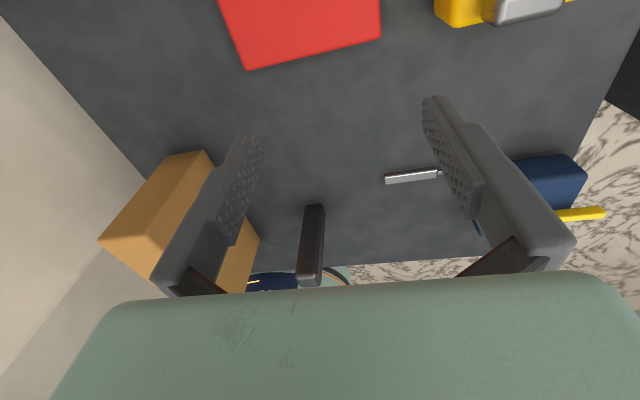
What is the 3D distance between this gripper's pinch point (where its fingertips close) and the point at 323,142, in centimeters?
21.0

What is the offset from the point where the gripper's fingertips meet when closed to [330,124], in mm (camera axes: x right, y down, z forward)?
(4, -57, 189)

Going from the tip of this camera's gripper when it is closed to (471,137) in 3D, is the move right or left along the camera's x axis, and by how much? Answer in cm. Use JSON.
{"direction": "right", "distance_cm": 4.2}

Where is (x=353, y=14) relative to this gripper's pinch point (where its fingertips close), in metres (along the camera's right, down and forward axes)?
(0.021, -0.129, 0.101)

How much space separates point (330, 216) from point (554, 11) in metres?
0.332

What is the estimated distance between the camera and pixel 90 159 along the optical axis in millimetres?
431

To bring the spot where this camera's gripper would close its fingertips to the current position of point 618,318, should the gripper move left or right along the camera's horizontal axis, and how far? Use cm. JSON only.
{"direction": "right", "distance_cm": 2.8}

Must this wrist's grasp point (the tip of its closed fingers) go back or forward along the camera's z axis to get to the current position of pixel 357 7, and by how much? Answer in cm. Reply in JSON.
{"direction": "forward", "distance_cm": 9.8}

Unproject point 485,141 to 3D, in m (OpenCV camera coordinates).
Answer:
(0.053, -0.019, 0.084)

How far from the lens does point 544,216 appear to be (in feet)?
0.198

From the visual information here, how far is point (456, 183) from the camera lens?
8.6cm

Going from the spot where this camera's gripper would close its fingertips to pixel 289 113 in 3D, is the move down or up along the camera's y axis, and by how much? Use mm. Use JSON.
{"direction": "up", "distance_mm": 68}

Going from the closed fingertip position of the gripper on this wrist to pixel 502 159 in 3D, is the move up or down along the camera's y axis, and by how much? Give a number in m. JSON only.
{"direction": "down", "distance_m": 0.023}

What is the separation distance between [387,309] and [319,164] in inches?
12.95

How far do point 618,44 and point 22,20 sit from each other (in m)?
0.575

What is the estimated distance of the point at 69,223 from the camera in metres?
0.390

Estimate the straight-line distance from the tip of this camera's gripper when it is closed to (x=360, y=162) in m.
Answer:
0.230

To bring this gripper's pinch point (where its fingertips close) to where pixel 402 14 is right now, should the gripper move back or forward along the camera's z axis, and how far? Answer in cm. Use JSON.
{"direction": "forward", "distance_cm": 10.9}

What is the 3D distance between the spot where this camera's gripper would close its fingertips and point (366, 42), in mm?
177

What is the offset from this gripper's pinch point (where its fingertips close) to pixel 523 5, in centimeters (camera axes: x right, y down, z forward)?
(11.5, -8.3, 2.9)
